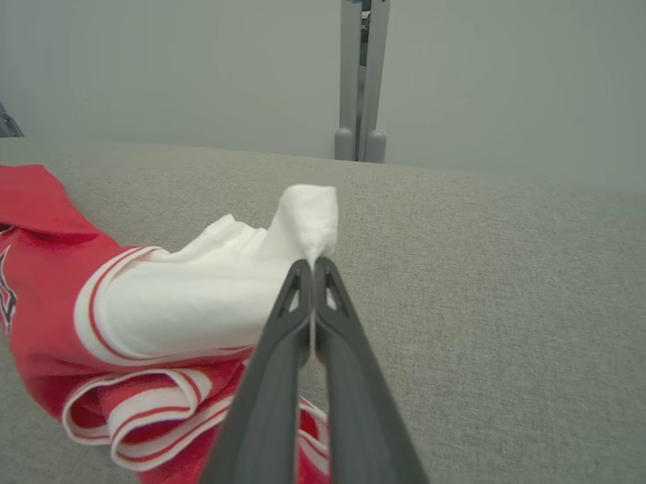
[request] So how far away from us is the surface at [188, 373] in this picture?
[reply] Depth: 144 millimeters.
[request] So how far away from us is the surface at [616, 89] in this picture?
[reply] Depth: 559 millimeters.
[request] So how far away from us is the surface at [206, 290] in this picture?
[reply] Depth: 129 millimeters.
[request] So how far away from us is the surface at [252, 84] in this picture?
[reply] Depth: 693 millimeters.
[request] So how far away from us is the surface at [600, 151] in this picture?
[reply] Depth: 632 millimeters.
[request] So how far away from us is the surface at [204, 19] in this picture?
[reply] Depth: 624 millimeters.
